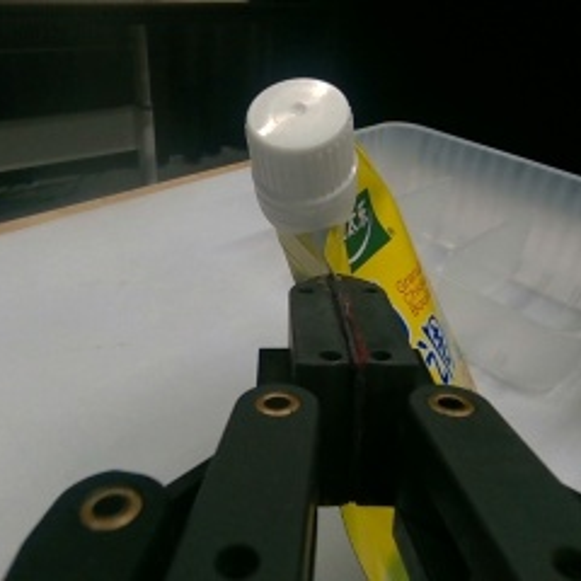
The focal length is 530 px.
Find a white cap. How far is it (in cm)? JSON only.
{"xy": [301, 136], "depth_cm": 11.1}
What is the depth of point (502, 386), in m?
0.38
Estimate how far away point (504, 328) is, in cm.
36.2
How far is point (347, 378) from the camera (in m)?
0.08
